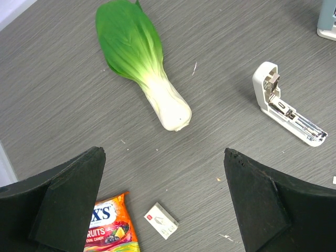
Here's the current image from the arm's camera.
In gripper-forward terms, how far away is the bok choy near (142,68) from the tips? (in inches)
about 7.7in
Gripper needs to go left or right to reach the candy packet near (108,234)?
left
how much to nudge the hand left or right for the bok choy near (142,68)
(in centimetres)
left 3.6cm
